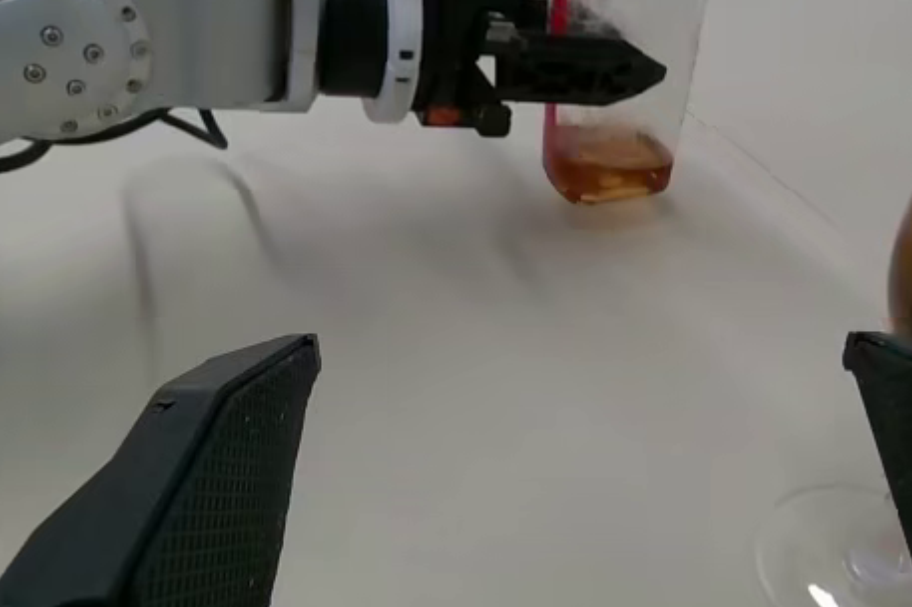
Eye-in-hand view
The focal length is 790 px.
the drink at (597, 164) longest dimension (cm) ... 6.1
